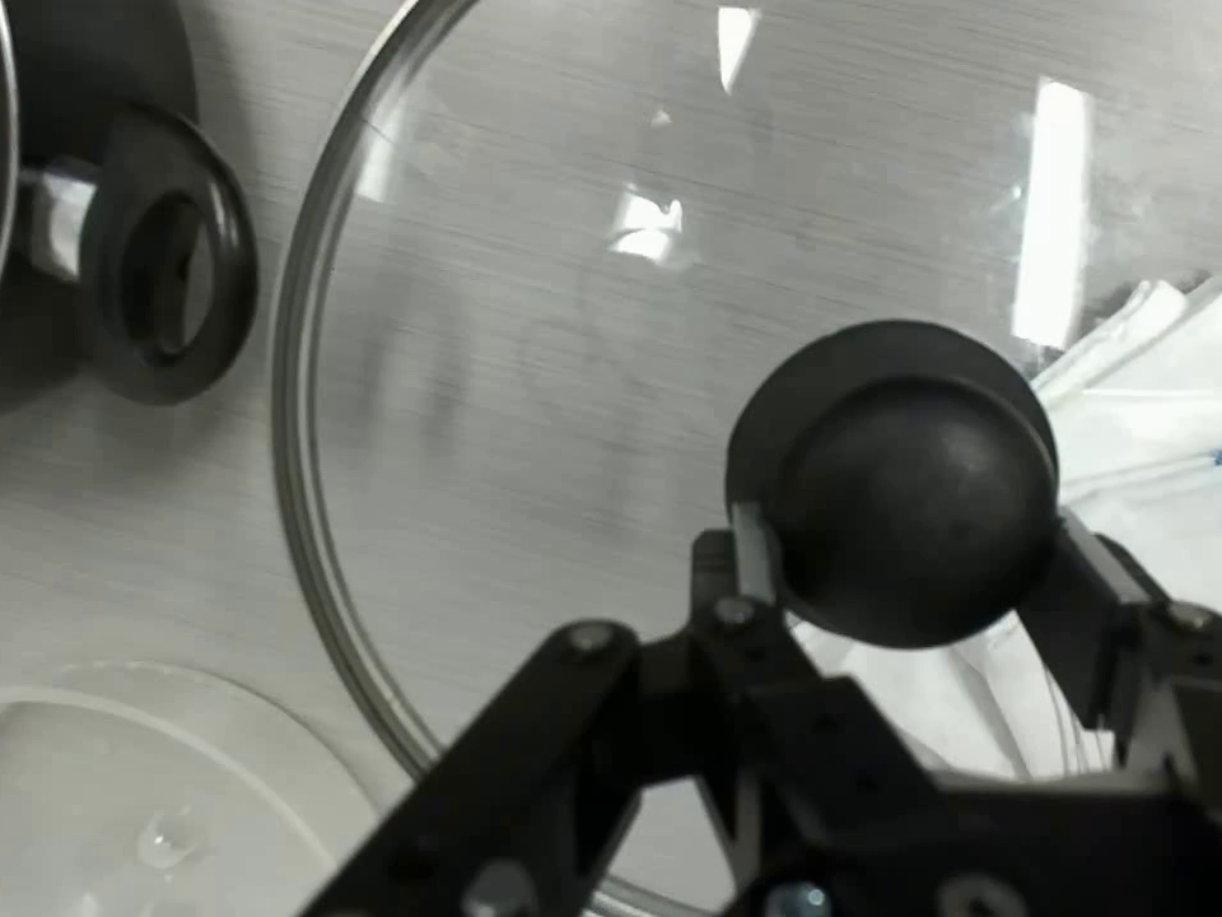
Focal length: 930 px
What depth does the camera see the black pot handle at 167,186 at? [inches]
9.6 inches
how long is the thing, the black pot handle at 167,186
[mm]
78 millimeters
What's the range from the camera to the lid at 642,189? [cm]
34.1 centimeters
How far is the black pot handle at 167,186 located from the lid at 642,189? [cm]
15.3 centimeters
